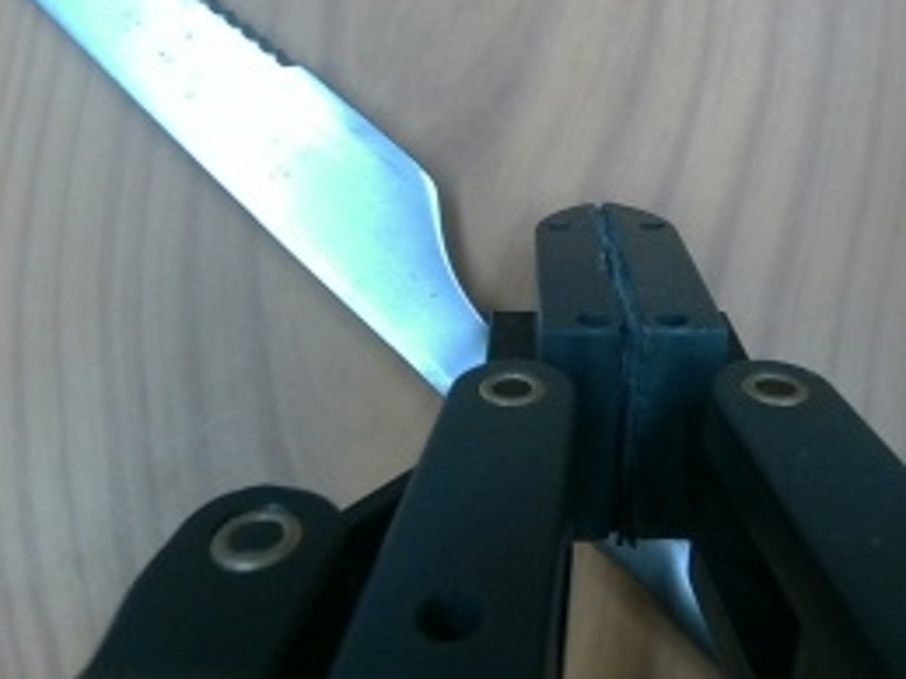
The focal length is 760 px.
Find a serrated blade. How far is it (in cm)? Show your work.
Location: (313, 169)
Opposite edges: (180, 143), (266, 51)
Span in pixels = sqrt((266 - 180)^2 + (143 - 51)^2) = 126 px
Real span ≈ 1.9 cm
Depth = focal length * real span / span in pixels = 760 * 1.9 / 126 = 11.5 cm
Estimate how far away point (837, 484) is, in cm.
6.1
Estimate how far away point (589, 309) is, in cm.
8.2
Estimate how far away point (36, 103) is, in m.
0.112
